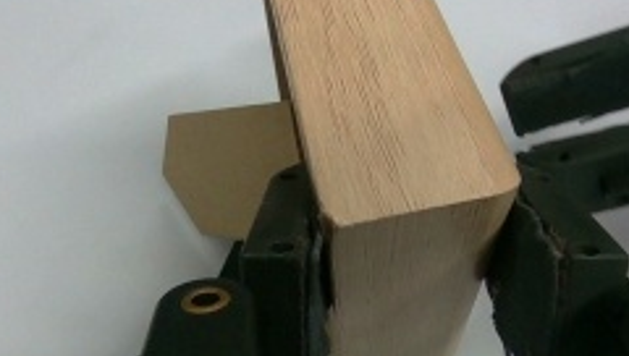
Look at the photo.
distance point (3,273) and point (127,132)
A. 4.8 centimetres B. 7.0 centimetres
B
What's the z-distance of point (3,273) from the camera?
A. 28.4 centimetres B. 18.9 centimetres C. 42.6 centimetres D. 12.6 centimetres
B
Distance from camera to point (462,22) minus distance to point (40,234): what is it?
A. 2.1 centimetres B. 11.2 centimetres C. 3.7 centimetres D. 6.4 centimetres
B
